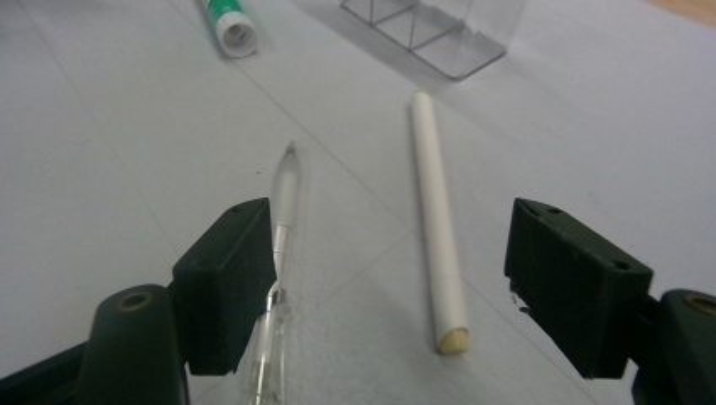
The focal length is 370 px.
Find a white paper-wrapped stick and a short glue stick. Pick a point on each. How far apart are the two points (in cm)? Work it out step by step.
White paper-wrapped stick: at (443, 265), depth: about 15.9 cm
Short glue stick: at (237, 37), depth: about 24.2 cm
Gap across the image: about 17.9 cm
Depth gap = 24.2 - 15.9 = 8.3 cm
Straight-line distance = sqrt(gap across the image^2 + depth gap^2) = sqrt(17.9^2 + 8.3^2) = 19.7 cm
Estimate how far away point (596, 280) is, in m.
0.068
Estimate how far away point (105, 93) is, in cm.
23.0
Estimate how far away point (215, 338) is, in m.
0.068
